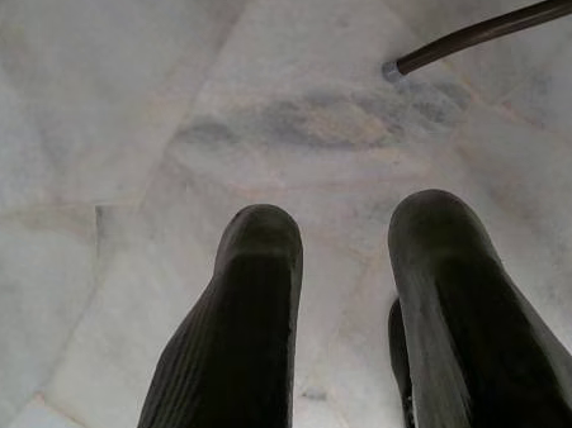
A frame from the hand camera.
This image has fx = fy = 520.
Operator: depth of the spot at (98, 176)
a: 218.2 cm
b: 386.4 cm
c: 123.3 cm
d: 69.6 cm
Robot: d
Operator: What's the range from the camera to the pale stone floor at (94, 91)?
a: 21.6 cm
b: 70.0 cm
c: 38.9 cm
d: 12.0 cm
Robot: b
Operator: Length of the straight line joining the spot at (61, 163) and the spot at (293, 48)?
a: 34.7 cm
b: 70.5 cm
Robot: a
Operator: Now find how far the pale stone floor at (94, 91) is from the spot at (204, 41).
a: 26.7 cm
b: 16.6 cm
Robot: b
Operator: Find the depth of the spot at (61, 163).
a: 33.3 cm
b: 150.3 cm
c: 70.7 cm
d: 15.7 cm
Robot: c
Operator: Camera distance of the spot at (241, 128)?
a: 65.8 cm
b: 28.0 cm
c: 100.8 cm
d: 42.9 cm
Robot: a
